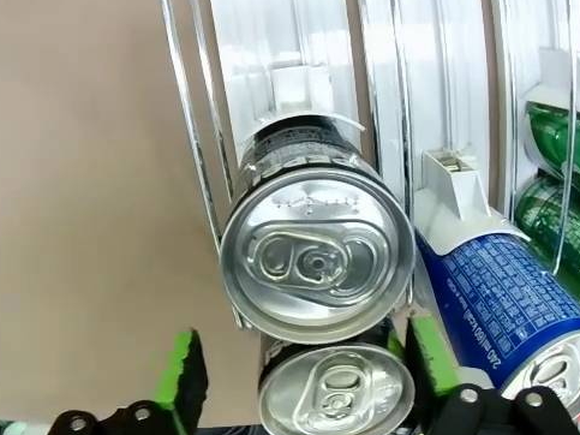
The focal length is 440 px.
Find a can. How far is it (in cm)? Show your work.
Position in the image: (316, 252)
Edges: (231, 301), (379, 176)
Size in the image = √((379 - 231)² + (301 - 176)²) = 194 px
True size ≈ 5.1 cm
Depth = focal length × true size / size in the image = 440 × 5.1 / 194 = 11.6 cm
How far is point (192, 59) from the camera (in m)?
0.21
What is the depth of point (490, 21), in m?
0.20
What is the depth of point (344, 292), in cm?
11.6
